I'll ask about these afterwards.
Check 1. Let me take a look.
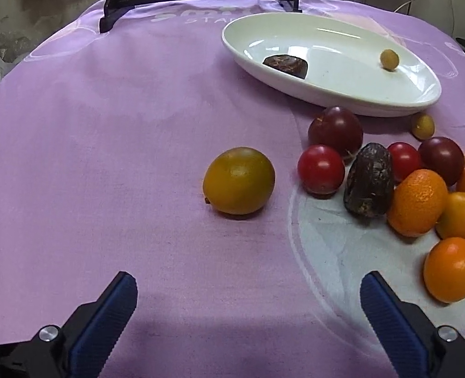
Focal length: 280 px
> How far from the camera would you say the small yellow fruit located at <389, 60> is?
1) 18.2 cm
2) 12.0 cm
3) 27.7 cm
3
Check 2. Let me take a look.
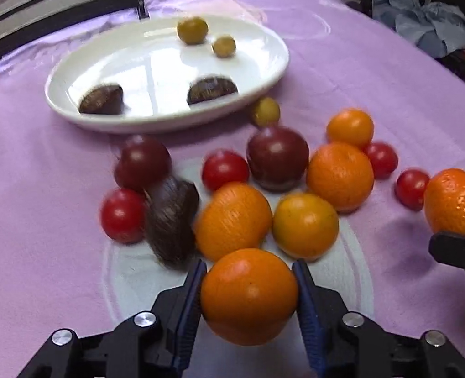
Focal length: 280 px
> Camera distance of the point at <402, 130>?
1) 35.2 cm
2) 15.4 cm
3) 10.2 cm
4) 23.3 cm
4
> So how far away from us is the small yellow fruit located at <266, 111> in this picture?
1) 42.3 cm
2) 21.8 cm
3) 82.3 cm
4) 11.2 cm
2
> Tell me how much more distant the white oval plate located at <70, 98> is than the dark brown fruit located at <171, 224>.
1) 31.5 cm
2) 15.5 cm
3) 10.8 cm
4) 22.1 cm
3
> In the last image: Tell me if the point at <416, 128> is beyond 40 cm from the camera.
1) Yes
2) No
2
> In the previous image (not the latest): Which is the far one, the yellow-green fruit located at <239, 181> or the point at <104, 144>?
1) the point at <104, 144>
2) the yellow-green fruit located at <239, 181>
1
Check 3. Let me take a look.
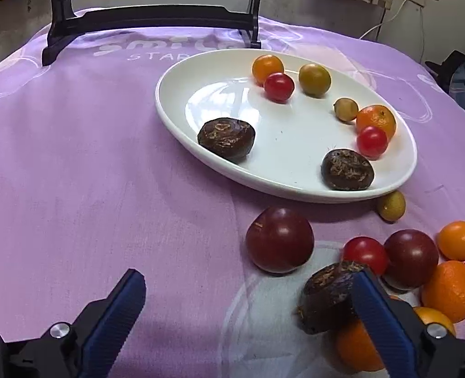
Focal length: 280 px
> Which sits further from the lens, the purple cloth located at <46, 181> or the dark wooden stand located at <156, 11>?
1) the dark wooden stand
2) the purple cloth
1
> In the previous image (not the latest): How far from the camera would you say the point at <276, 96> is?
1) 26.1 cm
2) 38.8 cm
1
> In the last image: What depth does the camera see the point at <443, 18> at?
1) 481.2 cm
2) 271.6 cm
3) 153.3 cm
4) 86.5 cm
4
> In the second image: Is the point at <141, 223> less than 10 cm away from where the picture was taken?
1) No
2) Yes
1
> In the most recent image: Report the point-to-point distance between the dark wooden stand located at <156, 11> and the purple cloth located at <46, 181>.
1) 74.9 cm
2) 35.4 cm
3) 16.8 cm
2
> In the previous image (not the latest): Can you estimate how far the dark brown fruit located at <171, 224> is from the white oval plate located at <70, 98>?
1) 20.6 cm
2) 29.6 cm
1
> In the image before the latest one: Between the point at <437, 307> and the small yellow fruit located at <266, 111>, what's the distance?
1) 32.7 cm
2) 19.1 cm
2
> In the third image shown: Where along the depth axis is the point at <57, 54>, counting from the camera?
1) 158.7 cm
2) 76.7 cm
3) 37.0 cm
3
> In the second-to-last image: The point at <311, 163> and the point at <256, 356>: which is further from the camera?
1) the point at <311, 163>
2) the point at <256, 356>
1
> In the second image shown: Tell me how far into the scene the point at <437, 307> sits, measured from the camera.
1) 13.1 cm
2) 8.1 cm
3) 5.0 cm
1
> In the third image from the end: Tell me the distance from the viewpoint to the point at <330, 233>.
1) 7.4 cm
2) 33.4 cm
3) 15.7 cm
3
